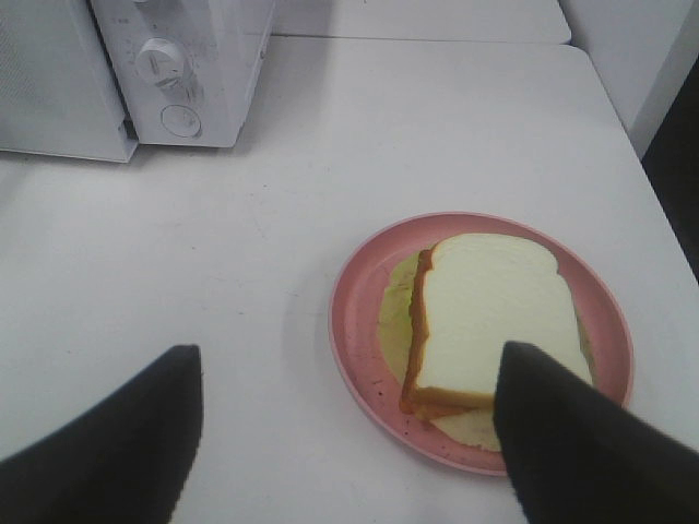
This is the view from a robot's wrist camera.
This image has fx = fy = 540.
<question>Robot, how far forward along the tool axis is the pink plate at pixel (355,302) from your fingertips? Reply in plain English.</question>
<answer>Depth-wise, along the approach, the pink plate at pixel (355,302) lies in front of the fingers by 0.273 m.</answer>
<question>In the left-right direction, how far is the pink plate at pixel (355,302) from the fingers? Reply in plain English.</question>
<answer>To line the gripper up with the pink plate at pixel (355,302), it needs to move 0.010 m to the right.</answer>
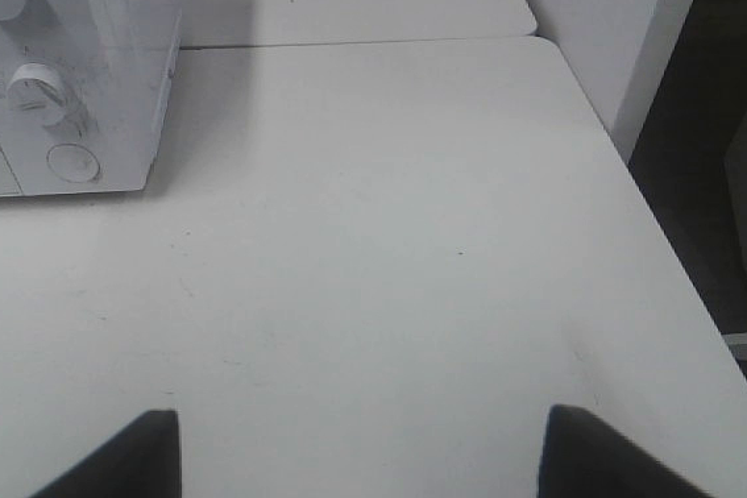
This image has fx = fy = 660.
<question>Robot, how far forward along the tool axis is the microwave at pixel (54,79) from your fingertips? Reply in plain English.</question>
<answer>Depth-wise, along the approach, the microwave at pixel (54,79) lies in front of the fingers by 0.353 m.</answer>
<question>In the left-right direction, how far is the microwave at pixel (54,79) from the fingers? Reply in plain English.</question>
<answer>To line the gripper up with the microwave at pixel (54,79), it needs to move 0.191 m to the left.</answer>
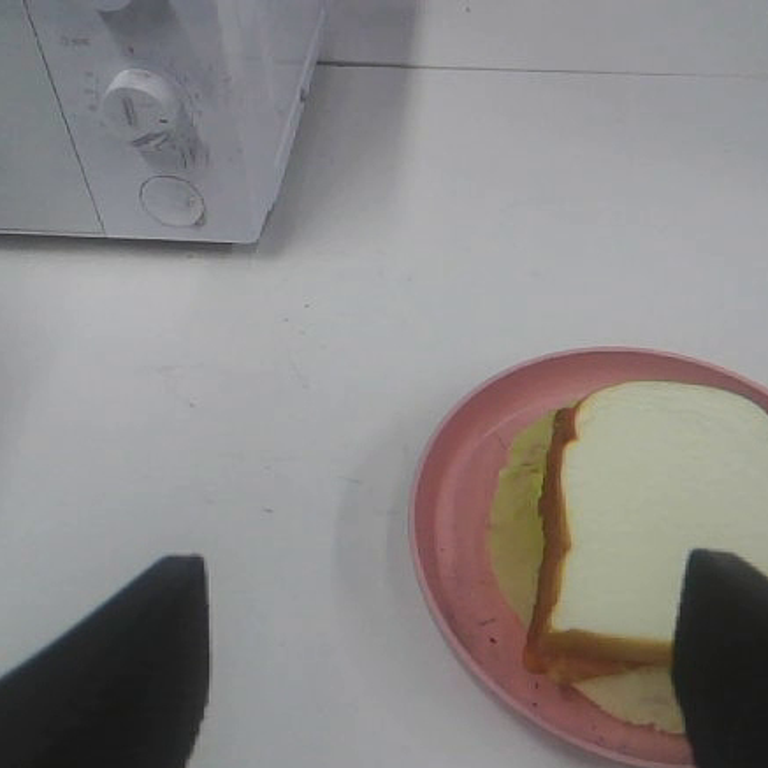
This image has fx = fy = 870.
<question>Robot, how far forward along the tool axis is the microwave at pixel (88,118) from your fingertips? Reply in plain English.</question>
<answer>Depth-wise, along the approach, the microwave at pixel (88,118) lies in front of the fingers by 0.393 m.</answer>
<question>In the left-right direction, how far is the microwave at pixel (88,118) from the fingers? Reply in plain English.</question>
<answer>To line the gripper up with the microwave at pixel (88,118), it needs to move 0.180 m to the left.</answer>
